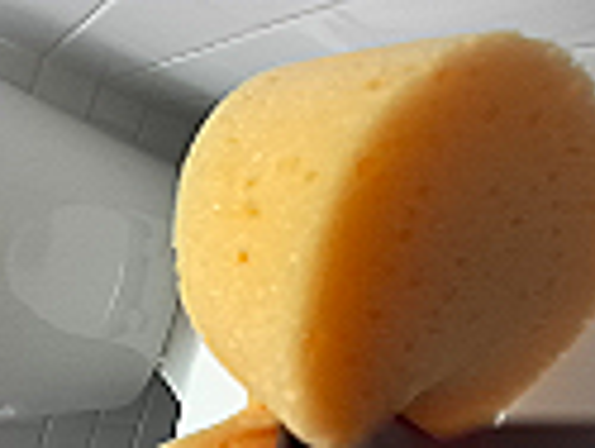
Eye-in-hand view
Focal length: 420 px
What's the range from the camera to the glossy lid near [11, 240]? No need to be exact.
I'd say 0.39 m.
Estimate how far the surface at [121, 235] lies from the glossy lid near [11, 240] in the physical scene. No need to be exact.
Roughly 0.11 m.
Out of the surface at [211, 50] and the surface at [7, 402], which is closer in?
Closer: the surface at [211, 50]
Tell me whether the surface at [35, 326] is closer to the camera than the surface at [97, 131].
yep
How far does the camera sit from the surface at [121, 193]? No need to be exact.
Maybe 0.48 m.
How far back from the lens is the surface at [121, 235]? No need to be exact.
About 0.47 m.
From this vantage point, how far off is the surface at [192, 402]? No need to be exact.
Looks like 0.40 m.
